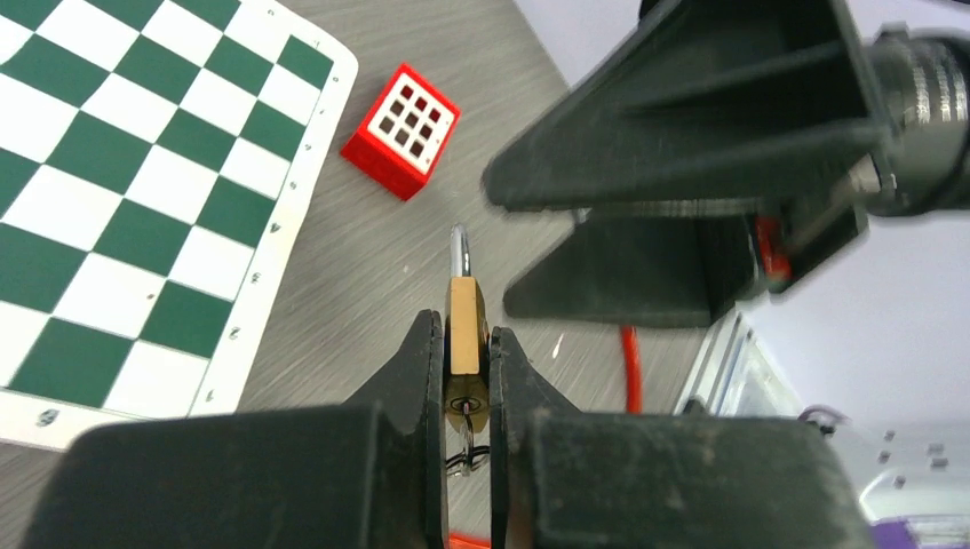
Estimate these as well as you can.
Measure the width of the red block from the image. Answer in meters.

~0.063 meters.

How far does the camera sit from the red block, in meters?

~0.371 meters.

